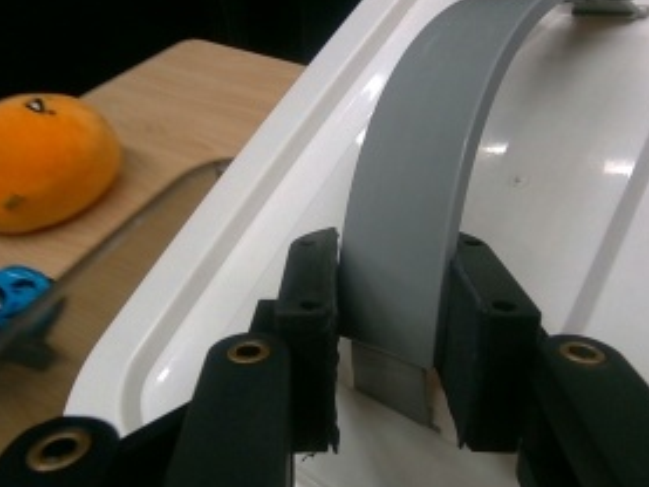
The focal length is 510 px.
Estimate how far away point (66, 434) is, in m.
0.06
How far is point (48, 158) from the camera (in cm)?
41.1
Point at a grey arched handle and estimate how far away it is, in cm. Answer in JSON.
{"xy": [439, 92], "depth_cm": 9.3}
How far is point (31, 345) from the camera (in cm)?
34.5
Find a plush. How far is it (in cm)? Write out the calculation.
Location: (26, 165)
Opposite edges: (6, 100), (48, 226)
Span in pixels = √((48 − 6)² + (226 − 100)²) = 133 px
True span ≈ 11.0 cm
Depth = focal length × true span / span in pixels = 510 × 11.0 / 133 = 42.2 cm
